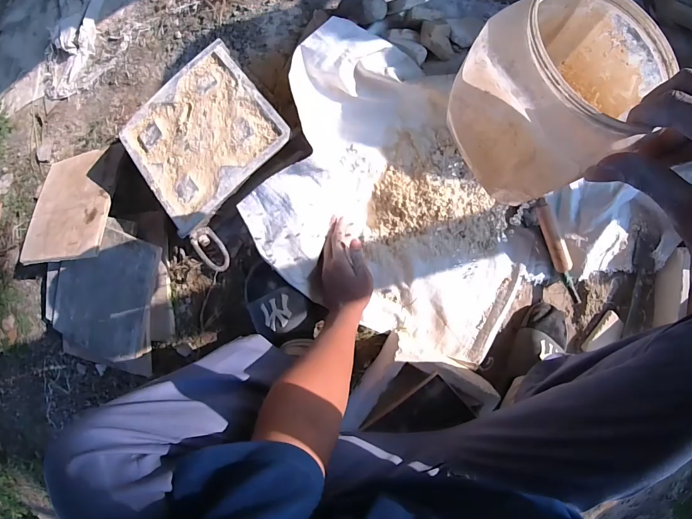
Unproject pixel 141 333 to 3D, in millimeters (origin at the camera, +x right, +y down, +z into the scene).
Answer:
(-385, 138, 644)

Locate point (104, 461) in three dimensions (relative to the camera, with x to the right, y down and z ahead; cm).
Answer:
(-21.1, 17.0, 25.0)

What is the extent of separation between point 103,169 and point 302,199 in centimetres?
45.3

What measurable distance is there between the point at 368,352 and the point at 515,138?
0.506m

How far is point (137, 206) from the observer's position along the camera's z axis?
72.0cm

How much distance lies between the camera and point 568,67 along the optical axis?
255 millimetres

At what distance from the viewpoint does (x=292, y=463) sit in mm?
299

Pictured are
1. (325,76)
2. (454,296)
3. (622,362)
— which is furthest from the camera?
(454,296)

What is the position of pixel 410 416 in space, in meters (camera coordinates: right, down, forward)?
(0.096, 0.244, 0.561)

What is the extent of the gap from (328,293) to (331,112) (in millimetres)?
306

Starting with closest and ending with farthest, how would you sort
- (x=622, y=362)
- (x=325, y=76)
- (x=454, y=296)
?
(x=622, y=362) → (x=325, y=76) → (x=454, y=296)

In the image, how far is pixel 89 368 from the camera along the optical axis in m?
0.715

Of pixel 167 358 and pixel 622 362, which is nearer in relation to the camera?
pixel 622 362

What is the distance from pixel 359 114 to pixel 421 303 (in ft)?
1.141

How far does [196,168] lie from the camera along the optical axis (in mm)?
559

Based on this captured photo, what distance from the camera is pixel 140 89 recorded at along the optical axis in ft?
2.295

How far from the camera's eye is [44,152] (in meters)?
0.716

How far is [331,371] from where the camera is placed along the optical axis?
1.510 ft

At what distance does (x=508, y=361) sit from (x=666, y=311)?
15.05 inches

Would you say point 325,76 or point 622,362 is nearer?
point 622,362

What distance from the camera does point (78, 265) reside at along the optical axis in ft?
2.115

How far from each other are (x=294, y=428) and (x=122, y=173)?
0.620 meters

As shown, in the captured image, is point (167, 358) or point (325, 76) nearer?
point (325, 76)
